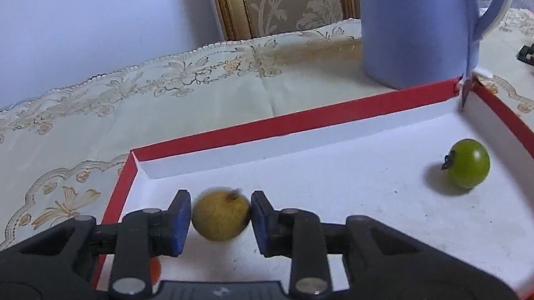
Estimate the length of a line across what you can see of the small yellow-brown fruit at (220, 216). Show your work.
True span: about 2.6 cm
Edge pixels: (220, 242), (222, 187)
Span in the image = sqrt((222 - 220)^2 + (242 - 187)^2) = 55 px
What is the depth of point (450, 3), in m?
0.226
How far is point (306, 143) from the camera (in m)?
0.250
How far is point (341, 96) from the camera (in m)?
0.317
